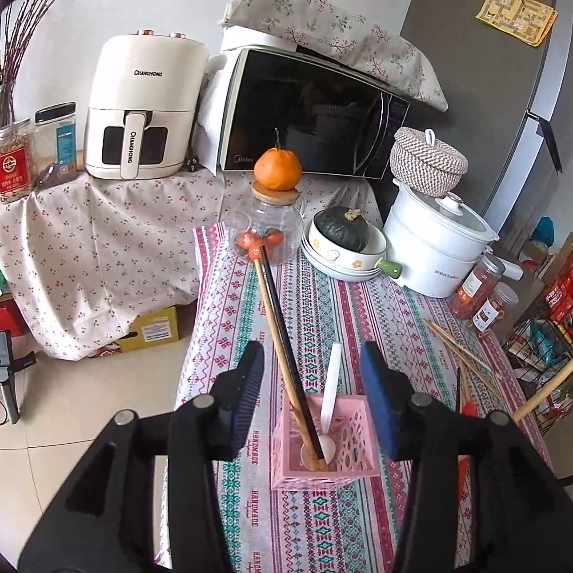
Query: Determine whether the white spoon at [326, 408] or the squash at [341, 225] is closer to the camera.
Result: The closer one is the white spoon.
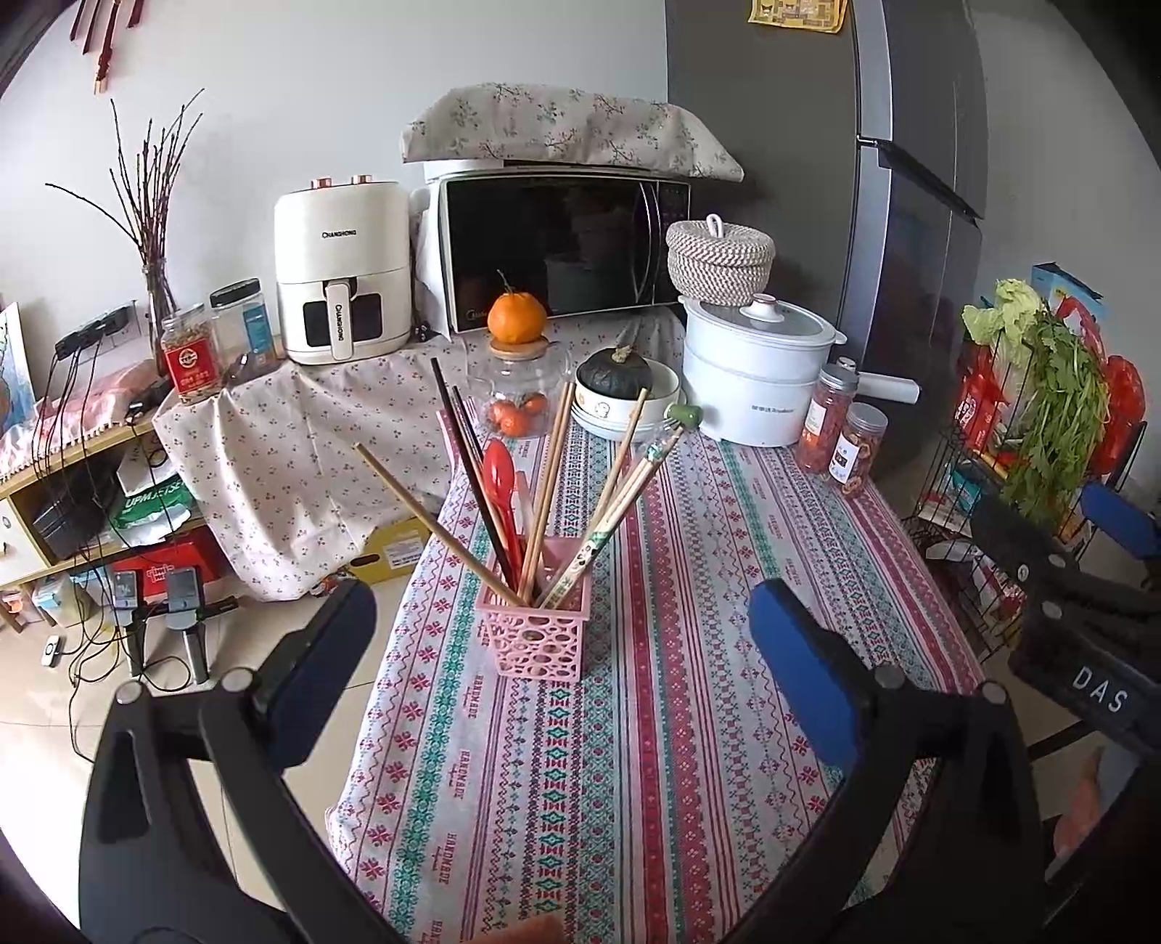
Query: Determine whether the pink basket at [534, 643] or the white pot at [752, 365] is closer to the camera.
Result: The closer one is the pink basket.
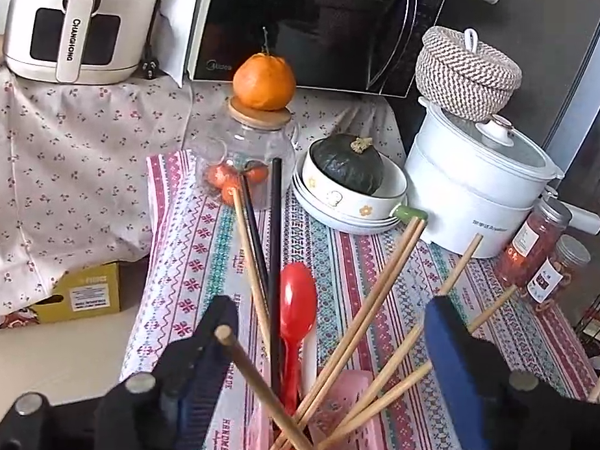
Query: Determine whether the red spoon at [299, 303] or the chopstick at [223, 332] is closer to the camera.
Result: The closer one is the chopstick.
